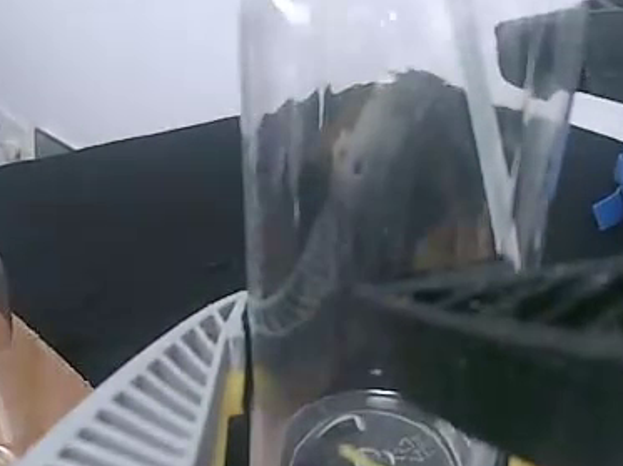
Question: How far is the surface at [172, 25] from me, looking through this camera? Answer in a sentence.
Answer: The surface at [172, 25] appears at a camera distance of 1129 millimetres.

Question: How far is the surface at [217, 44] from me, looking through this camera? Answer in a sentence.
Answer: The photo places the surface at [217, 44] at a depth of 1076 millimetres.

Question: nearer the camera? the surface at [306, 334] or the surface at [92, 174]
Answer in a sentence.
Answer: Between the surface at [92, 174] and the surface at [306, 334], the nearer to the camera turns out to be the surface at [306, 334].

Question: When you look at this picture and think about how far things are from the camera, which would you say is nearer, the surface at [299, 421] or the surface at [154, 436]? Answer in a sentence.
Answer: Of the two, the surface at [299, 421] and the surface at [154, 436], the one nearest the camera is the surface at [154, 436].

Question: I need to know: is the surface at [395, 426] over 60 millimetres from the camera? (Y/N)
Answer: Y.

